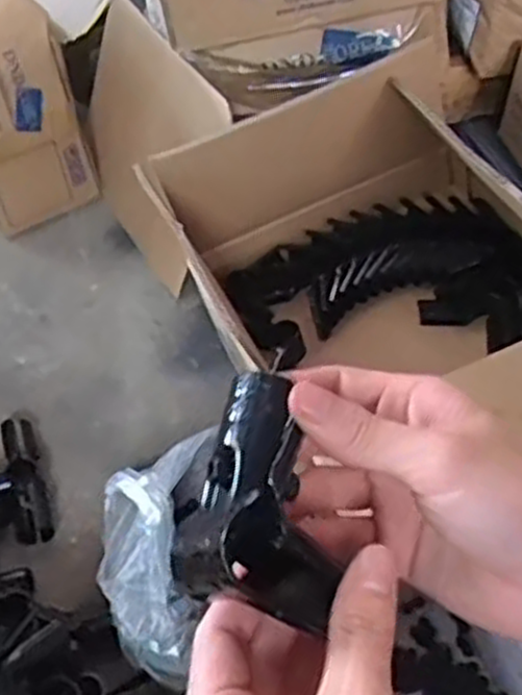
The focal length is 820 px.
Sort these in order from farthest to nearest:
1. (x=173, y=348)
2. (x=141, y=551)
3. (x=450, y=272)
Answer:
(x=173, y=348) → (x=450, y=272) → (x=141, y=551)

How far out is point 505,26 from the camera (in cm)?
96.7

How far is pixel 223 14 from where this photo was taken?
860 millimetres

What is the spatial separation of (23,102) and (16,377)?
1.065ft

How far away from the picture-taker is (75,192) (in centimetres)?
111.7

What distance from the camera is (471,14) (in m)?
0.980

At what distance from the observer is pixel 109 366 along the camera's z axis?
0.964 metres

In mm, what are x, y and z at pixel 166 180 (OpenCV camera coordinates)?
(-92, -164, 805)

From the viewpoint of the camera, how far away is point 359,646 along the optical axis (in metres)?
0.281

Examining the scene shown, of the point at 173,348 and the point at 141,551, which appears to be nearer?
the point at 141,551

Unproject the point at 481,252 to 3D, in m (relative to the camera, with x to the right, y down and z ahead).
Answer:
(0.226, -0.097, 0.818)

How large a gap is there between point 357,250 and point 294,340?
0.156 m

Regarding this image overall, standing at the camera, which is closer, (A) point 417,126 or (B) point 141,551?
(B) point 141,551

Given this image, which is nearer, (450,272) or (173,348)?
(450,272)

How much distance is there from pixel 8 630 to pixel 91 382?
318mm

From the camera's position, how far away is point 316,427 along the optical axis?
0.311 meters

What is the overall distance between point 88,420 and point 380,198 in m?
0.409

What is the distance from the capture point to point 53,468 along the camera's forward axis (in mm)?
895

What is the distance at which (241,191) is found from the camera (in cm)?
83.3

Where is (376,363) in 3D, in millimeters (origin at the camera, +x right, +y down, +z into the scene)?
(113, 14, 792)

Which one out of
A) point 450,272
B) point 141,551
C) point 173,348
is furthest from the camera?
point 173,348

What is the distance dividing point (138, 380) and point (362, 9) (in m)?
0.487

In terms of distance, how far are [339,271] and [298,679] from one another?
21.68 inches
